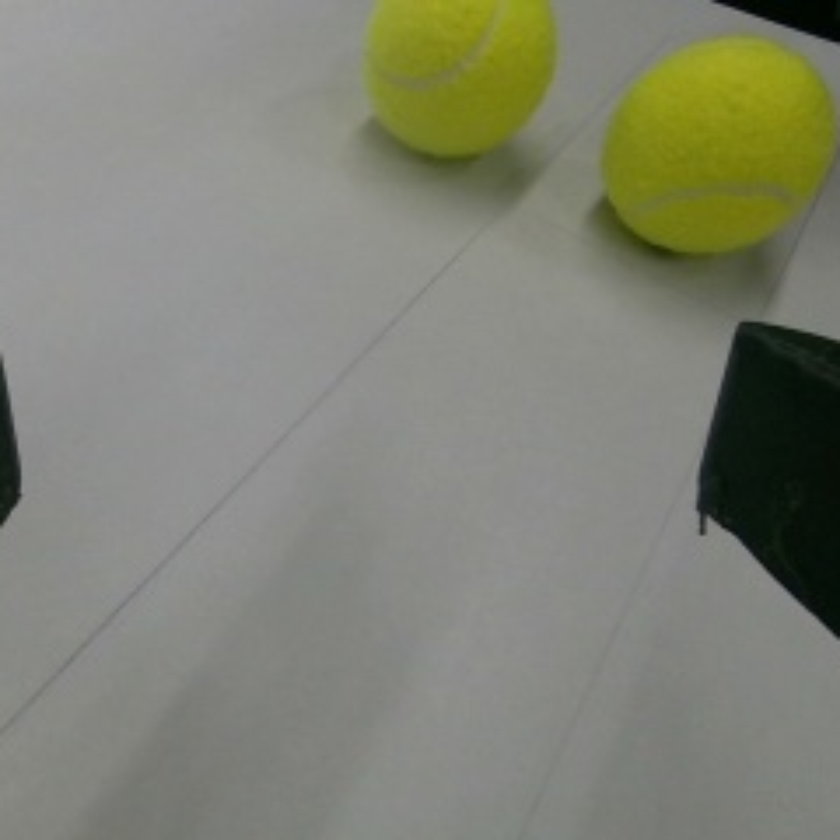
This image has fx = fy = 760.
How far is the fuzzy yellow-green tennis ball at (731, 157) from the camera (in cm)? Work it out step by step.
True size: about 6.1 cm
Opposite edges: (647, 73), (788, 214)
Size in the image = sqrt((788 - 647)^2 + (214 - 73)^2) = 199 px
Distance = focal length * true size / size in the image = 760 * 6.1 / 199 = 23.3 cm
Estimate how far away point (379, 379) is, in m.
0.214
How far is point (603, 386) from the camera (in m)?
0.222
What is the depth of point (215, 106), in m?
0.290
